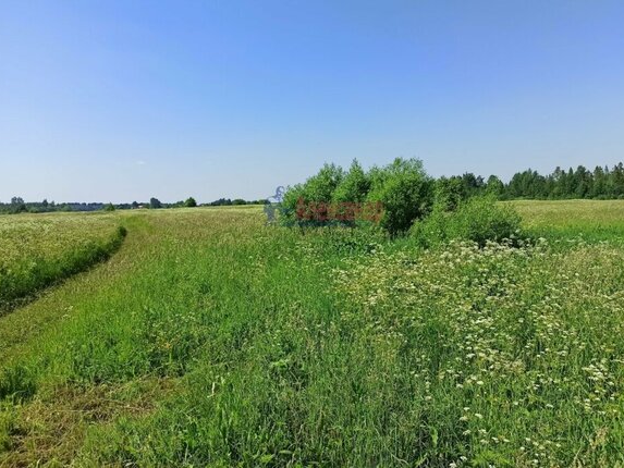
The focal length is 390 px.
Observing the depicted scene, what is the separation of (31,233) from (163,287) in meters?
21.0

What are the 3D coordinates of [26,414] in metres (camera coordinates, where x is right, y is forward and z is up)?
(-3.31, 4.61, -2.09)

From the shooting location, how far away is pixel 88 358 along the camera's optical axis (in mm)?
5843

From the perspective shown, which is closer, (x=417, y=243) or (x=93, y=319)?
(x=93, y=319)

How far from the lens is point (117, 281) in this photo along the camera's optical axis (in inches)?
419

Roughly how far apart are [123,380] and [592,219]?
30325 millimetres

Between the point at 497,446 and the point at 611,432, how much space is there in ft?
3.45

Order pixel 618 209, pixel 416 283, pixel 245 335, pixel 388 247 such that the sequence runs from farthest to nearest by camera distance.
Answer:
pixel 618 209 > pixel 388 247 > pixel 416 283 > pixel 245 335

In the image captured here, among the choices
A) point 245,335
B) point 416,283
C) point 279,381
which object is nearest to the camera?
point 279,381

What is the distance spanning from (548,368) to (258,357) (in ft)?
11.9

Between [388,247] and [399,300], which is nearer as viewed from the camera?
[399,300]

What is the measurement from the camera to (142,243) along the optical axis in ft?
75.0

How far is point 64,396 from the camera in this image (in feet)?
16.4

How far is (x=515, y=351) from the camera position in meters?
5.07

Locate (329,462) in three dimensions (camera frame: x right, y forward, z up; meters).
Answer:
(0.15, 3.37, -1.98)

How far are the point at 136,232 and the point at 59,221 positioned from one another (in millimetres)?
13169

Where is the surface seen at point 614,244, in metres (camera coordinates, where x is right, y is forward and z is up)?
(9.67, 12.12, -0.33)

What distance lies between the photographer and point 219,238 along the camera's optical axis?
16.8 meters

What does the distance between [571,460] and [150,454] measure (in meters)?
3.60

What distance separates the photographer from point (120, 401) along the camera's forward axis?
15.8ft

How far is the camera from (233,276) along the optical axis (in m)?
9.46

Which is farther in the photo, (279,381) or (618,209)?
(618,209)

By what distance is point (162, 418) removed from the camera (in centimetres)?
402
